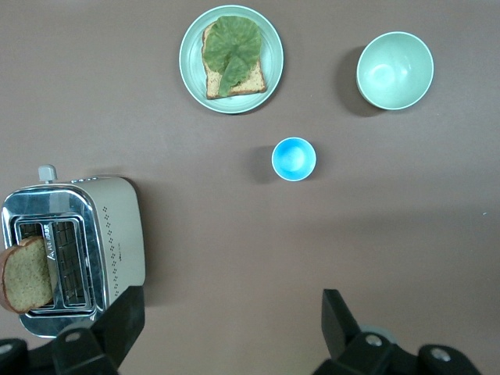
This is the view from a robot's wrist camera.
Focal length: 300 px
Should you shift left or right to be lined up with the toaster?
Left.
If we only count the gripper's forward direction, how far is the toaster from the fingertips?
0.299 m.
